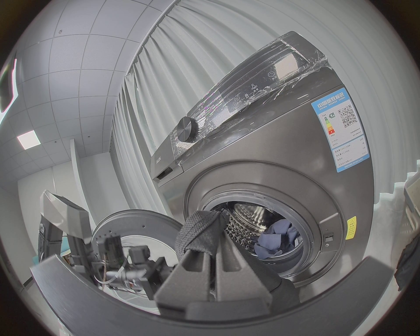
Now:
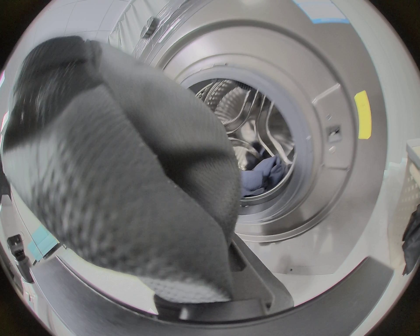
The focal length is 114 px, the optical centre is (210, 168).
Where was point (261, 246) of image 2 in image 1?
hidden
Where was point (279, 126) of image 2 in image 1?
hidden
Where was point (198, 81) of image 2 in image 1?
[240, 200]
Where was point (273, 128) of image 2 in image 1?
hidden
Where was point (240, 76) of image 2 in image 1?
[274, 206]
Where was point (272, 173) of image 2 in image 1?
[288, 232]
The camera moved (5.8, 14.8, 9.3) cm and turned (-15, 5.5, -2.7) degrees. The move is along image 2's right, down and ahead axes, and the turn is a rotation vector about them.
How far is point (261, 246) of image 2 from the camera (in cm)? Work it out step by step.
Same point in image 1: hidden, so can't triangulate
Depth by eye ≈ 26.3 cm
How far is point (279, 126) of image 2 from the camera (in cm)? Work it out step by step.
Same point in image 1: hidden, so can't triangulate
Depth by eye ≈ 37.2 cm
